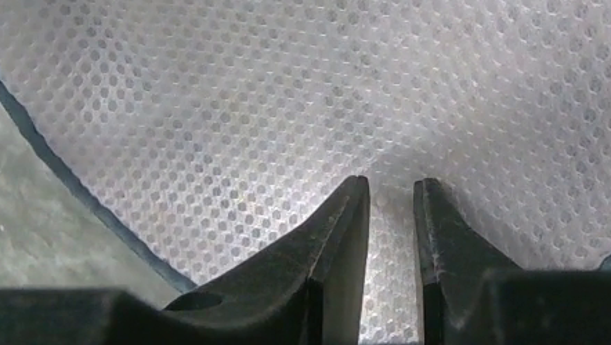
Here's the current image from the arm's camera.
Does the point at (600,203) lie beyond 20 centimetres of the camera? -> no
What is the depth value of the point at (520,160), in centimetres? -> 12.4 centimetres
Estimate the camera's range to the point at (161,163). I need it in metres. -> 0.168 metres
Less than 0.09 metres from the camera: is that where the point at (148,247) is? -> no
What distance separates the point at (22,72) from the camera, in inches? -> 6.5 inches
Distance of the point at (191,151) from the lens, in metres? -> 0.165 metres
